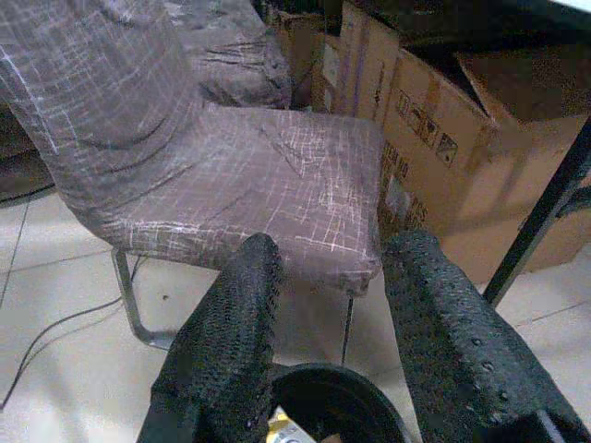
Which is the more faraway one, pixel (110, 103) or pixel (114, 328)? pixel (114, 328)
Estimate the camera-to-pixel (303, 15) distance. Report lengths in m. 1.242 metres
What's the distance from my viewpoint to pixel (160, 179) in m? 0.604 metres
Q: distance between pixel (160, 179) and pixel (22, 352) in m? 0.549 metres
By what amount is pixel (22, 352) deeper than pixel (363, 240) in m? 0.277 metres
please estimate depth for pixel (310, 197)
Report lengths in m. 0.579 metres
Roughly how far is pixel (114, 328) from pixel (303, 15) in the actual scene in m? 1.099 metres
